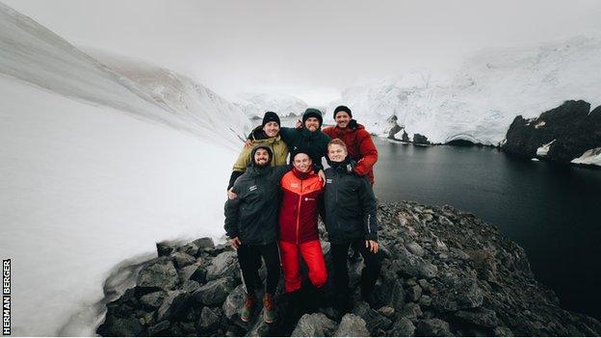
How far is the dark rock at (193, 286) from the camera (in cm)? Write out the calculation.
Edges: (181, 286), (201, 286)
True size ≈ 28.9 cm
Size in pixels = 201 - 181 = 20 px
Focal length ≈ 280 px
Distance = focal length * true size / size in pixels = 280 * 28.9 / 20 = 404.6 cm
